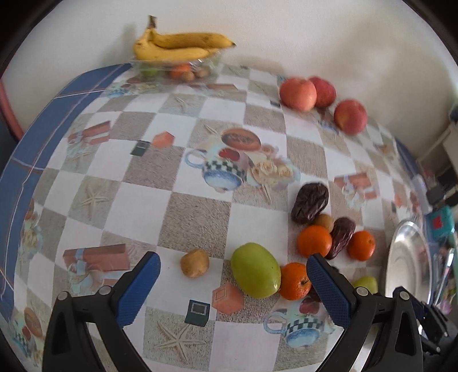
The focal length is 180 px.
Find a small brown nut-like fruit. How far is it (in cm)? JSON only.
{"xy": [195, 262], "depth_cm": 13.8}
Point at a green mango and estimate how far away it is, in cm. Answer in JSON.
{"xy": [255, 269], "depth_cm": 13.2}
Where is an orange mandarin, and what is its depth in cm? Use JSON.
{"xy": [295, 281], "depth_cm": 13.6}
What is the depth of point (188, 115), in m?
0.233
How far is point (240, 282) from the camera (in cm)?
13.6
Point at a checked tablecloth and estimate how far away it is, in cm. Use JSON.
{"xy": [195, 217], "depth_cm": 17.5}
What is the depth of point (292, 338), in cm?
13.3
